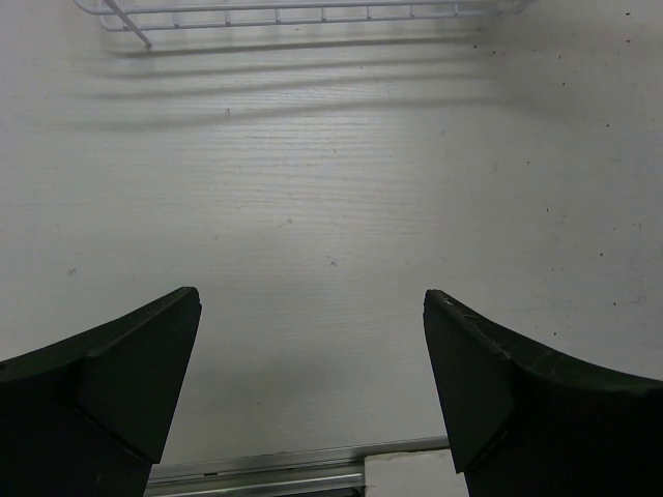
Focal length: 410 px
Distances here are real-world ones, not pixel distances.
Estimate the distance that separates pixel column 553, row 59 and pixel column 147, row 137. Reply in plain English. Pixel column 147, row 137 lies at a distance from pixel column 553, row 59 of about 300mm.
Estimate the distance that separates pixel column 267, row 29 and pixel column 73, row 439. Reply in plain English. Pixel column 73, row 439 lies at a distance from pixel column 267, row 29 of about 266mm.
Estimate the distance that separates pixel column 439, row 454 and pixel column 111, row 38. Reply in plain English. Pixel column 111, row 38 lies at a distance from pixel column 439, row 454 of about 362mm.
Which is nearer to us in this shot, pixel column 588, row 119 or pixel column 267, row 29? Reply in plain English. Comparing pixel column 588, row 119 and pixel column 267, row 29, the smaller distance from the camera belongs to pixel column 267, row 29.
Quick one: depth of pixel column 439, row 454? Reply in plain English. Pixel column 439, row 454 is at a depth of 299mm.
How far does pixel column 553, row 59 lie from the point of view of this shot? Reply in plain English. Seen from the camera, pixel column 553, row 59 lies at a depth of 305mm.
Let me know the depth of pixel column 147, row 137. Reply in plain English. Pixel column 147, row 137 lies at roughly 260mm from the camera.
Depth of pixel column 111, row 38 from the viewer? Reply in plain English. The distance from the camera to pixel column 111, row 38 is 254mm.
